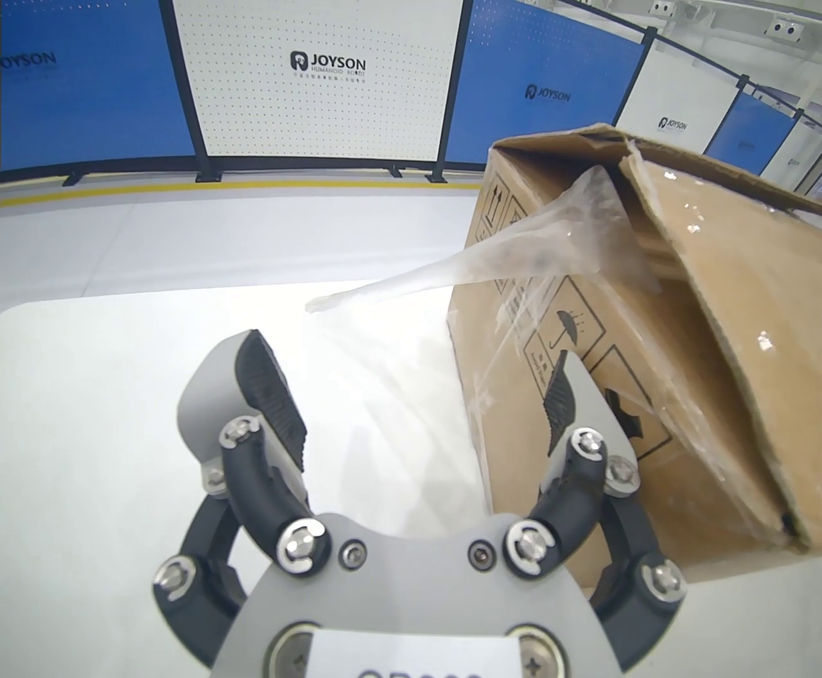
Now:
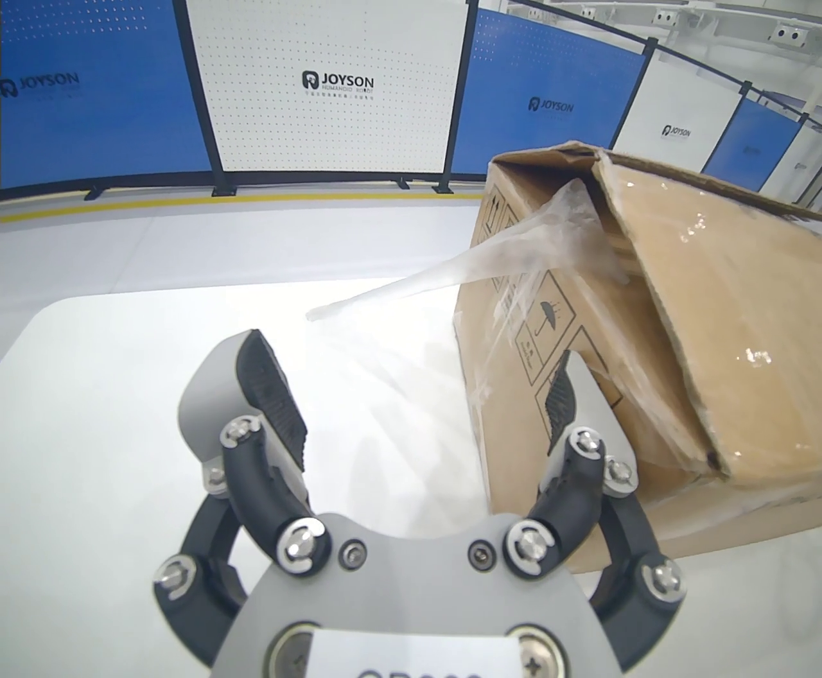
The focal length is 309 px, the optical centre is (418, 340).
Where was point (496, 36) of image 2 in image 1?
[493, 19]
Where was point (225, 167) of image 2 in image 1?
[209, 151]
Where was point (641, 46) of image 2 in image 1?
[640, 35]
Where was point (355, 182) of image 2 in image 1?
[346, 169]
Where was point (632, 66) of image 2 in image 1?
[631, 55]
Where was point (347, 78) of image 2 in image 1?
[337, 60]
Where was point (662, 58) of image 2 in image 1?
[659, 48]
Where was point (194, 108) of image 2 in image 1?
[177, 90]
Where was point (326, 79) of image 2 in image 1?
[316, 60]
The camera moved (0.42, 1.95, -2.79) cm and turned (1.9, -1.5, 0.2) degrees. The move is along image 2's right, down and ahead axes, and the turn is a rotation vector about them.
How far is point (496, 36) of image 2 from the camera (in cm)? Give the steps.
Match in image 1: (493, 19)
Lens distortion: too large to triangulate
Depth ≈ 175.4 cm
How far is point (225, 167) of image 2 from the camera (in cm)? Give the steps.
Match in image 1: (209, 151)
Lens distortion: too large to triangulate
Depth ≈ 180.7 cm
